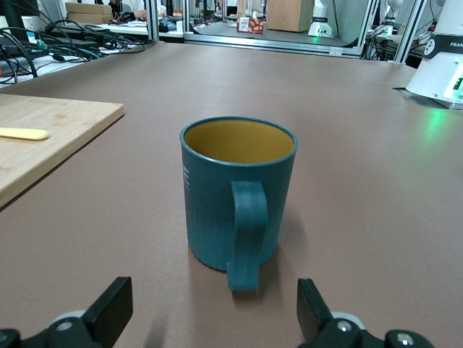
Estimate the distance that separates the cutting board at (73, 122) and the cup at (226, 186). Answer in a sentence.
The cutting board at (73, 122) and the cup at (226, 186) sit about 0.334 metres from each other.

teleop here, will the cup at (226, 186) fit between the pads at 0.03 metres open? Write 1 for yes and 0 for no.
0

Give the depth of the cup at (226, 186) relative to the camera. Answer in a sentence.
The cup at (226, 186) is at a depth of 0.169 metres.

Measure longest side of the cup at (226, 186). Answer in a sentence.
Tip to tip, the cup at (226, 186) measures about 0.117 metres.

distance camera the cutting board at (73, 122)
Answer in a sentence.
From the lens, the cutting board at (73, 122) is about 0.400 metres away.

